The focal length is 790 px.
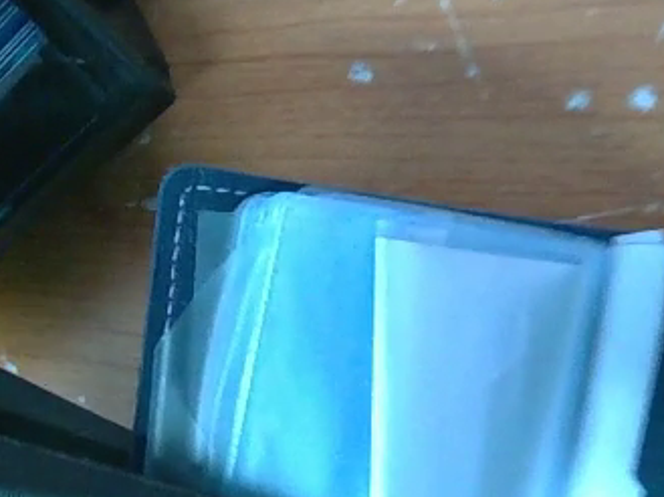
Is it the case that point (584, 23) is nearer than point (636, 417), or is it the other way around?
point (636, 417)

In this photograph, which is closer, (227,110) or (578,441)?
(578,441)

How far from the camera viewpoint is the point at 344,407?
5.05 inches

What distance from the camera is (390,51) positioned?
0.616ft

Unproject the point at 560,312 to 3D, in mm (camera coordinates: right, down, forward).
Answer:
(41, 11, 141)

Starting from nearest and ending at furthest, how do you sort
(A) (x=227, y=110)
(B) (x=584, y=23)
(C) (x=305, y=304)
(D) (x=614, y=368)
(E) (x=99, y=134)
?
(C) (x=305, y=304) < (D) (x=614, y=368) < (B) (x=584, y=23) < (E) (x=99, y=134) < (A) (x=227, y=110)

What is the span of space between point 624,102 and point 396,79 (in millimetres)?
52

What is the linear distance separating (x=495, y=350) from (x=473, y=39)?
7.6 centimetres

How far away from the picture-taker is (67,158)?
0.19 m

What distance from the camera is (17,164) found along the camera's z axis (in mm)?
192

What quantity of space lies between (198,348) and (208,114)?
0.10m

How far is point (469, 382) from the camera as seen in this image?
0.439 ft

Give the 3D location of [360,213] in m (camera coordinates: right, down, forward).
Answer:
(0.004, -0.005, 0.122)

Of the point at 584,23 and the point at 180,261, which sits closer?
the point at 180,261

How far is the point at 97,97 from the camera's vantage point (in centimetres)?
18.2

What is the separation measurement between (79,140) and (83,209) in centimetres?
4.8

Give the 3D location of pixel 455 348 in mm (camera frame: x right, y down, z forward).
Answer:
(21, 17, 132)

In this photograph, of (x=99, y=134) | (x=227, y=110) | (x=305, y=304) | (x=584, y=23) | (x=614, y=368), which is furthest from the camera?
(x=227, y=110)

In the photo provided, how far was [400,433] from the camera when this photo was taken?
131mm

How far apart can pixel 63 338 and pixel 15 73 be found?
0.08 meters

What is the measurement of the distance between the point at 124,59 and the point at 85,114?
0.02 metres

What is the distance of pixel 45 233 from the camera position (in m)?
0.24

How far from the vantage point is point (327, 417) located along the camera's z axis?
12.8 centimetres
